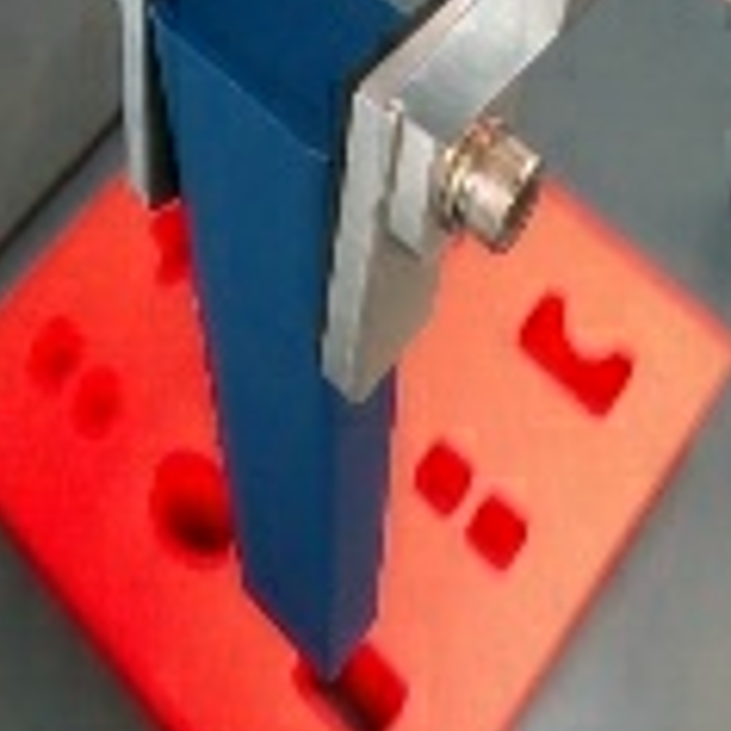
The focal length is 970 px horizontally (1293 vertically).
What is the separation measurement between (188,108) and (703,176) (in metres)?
0.403

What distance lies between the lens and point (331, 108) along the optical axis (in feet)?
0.418

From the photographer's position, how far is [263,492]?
206 mm

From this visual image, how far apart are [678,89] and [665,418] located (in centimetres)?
18.3

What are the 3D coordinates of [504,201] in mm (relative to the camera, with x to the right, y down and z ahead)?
(15, -14, 116)

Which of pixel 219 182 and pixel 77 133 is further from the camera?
pixel 77 133

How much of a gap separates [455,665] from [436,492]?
6.5cm

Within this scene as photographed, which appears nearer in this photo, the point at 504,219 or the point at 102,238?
the point at 504,219

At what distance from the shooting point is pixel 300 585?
22.3cm

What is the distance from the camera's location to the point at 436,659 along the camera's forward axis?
343 millimetres

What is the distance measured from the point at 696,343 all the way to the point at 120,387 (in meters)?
0.225

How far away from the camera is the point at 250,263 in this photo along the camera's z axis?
156 millimetres

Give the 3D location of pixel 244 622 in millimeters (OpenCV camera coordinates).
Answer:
(-43, 69, 342)

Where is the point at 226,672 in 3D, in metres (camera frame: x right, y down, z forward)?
(-0.049, 0.081, 0.334)

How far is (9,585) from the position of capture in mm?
389

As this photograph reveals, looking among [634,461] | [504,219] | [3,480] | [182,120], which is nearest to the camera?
[504,219]

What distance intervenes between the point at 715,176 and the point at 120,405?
0.989ft

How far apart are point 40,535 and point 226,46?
0.248 meters

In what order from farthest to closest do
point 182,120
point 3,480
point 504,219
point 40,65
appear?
point 40,65, point 3,480, point 182,120, point 504,219

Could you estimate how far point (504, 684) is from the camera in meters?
0.342

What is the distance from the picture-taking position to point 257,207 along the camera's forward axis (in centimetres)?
14.5

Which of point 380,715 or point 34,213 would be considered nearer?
point 380,715

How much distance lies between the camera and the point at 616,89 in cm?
51.9
